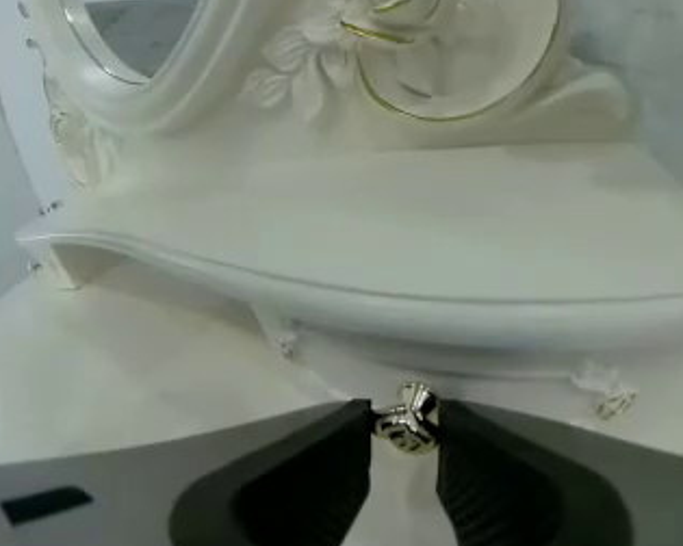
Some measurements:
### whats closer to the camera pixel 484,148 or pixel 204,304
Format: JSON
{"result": "pixel 484,148"}

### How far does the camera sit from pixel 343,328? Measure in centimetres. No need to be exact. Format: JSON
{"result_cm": 9}

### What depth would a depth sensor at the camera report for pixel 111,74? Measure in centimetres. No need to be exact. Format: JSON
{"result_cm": 31}

